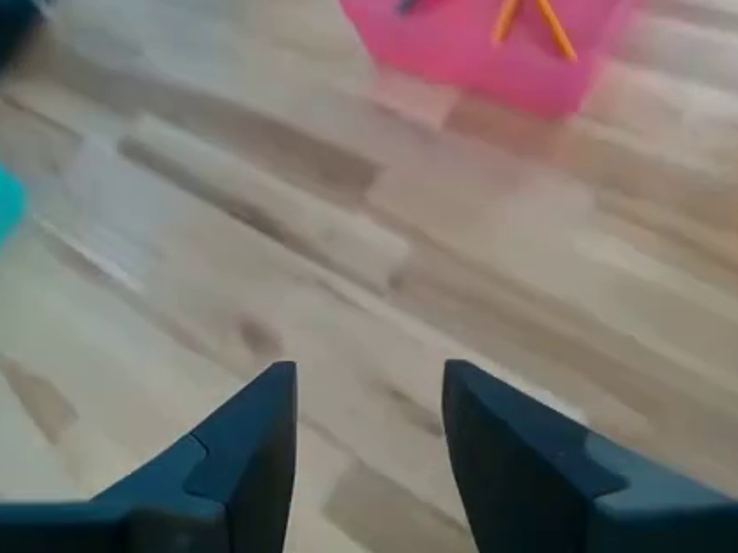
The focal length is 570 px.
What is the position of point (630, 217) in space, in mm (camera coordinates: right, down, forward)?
(160, -36, 364)

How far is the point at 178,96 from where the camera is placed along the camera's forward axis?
19.01 inches

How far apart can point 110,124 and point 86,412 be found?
0.844 feet

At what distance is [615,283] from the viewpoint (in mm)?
351

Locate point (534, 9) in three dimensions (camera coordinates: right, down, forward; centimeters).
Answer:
(12.0, -19.6, 42.9)

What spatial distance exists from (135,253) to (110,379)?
10.0 centimetres

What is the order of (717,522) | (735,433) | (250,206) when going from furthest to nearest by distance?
(250,206)
(735,433)
(717,522)

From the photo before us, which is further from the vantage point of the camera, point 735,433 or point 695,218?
point 695,218

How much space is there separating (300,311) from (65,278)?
0.700ft

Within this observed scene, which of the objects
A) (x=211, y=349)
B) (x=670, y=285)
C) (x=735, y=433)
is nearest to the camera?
(x=735, y=433)

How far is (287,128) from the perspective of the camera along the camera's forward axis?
43.8 centimetres

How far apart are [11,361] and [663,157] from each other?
1.626 ft

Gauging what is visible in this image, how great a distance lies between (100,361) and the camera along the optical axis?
40.7 cm

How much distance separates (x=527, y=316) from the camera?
1.161ft

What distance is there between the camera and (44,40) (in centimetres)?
55.6

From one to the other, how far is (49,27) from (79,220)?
247 mm

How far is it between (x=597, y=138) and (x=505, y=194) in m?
0.070

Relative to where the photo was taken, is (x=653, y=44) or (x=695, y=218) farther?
(x=653, y=44)

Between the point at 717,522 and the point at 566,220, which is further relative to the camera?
the point at 566,220

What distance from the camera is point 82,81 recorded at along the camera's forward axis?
52.2 centimetres

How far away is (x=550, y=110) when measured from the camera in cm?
39.9

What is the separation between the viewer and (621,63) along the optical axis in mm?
401

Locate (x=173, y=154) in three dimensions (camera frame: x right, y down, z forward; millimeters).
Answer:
(-164, -102, 462)
